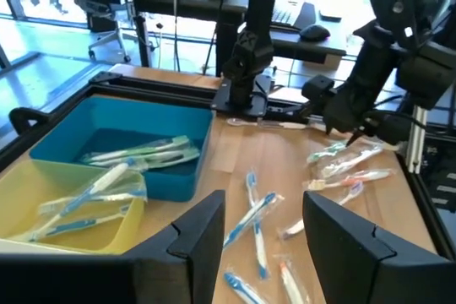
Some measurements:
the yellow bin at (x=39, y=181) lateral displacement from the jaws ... left 12.3 inches
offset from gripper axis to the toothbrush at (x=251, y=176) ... right 0.5 inches and down 5.7 inches
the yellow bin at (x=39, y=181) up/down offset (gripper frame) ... down 4.9 inches
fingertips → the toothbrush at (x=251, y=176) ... 14.5 inches
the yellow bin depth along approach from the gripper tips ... 10.8 inches
